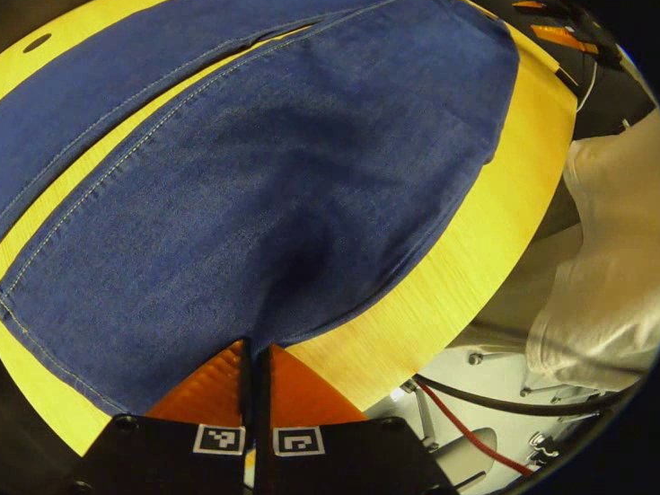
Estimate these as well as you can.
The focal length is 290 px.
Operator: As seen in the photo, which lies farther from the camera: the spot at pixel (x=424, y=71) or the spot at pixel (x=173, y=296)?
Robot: The spot at pixel (x=424, y=71) is further away.
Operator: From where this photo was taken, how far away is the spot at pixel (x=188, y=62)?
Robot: I'd estimate 155 millimeters.
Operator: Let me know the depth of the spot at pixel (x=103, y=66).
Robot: It's roughly 138 millimeters from the lens.
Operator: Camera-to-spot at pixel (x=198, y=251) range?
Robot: I'd estimate 135 millimeters.
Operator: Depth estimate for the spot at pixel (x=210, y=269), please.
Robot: 135 millimeters.
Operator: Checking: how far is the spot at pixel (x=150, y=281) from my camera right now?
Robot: Looks like 127 millimeters.
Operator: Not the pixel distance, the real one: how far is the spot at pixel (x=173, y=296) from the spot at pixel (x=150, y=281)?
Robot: Looks like 16 millimeters.
